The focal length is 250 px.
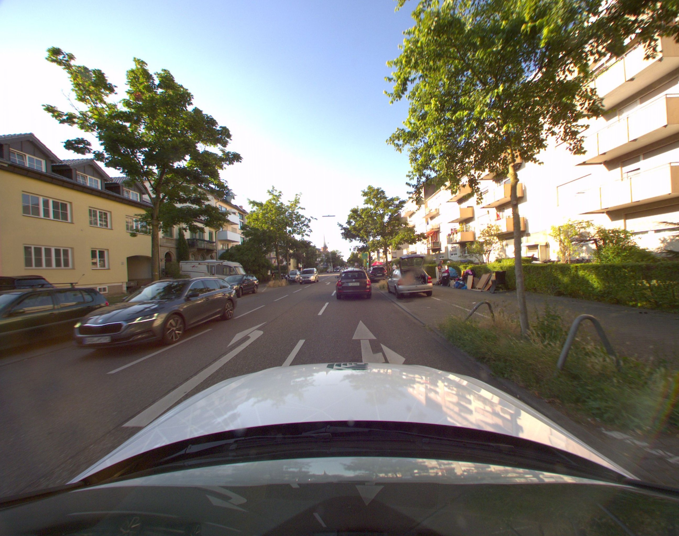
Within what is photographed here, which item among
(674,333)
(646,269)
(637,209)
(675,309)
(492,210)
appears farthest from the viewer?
(492,210)

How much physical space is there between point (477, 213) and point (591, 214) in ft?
43.7

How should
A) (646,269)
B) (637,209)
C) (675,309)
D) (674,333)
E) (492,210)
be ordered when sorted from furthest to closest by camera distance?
(492,210), (637,209), (646,269), (675,309), (674,333)

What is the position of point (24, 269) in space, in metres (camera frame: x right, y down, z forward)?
(-18.19, 0.15, 14.43)

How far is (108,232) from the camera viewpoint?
64.7 feet

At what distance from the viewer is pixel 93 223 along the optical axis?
18803 millimetres

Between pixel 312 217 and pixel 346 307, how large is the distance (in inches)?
680

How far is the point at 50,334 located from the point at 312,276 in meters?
22.7

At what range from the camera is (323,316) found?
8129 millimetres

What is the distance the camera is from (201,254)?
31.3m

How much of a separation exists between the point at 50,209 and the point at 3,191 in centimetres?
234

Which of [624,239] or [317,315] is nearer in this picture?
[317,315]

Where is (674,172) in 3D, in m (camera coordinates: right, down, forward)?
(13.09, -3.67, 10.07)

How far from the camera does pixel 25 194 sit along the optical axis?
14875mm

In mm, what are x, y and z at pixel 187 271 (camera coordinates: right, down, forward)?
(-16190, 503, 26233)

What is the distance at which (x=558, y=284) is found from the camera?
28.2 feet

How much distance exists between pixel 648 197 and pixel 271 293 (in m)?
20.2

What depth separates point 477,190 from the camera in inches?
211

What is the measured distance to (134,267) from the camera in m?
24.6

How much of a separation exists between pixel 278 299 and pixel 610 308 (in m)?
12.7

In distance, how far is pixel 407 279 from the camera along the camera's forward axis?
40.1ft

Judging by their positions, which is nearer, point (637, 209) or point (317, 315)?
point (317, 315)

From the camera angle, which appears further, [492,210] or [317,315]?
[492,210]
